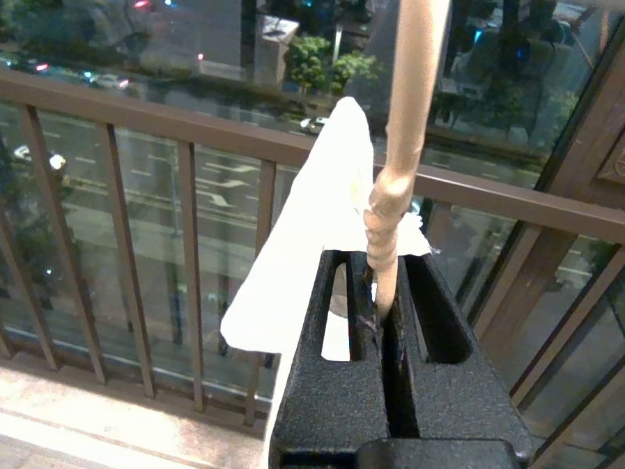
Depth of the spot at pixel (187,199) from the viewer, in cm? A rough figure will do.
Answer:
76
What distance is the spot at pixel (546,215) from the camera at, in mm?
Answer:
568
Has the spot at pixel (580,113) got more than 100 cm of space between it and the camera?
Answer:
no
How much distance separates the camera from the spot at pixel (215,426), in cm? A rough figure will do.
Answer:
116
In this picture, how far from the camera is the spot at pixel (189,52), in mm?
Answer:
636
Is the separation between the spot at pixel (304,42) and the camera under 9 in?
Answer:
no
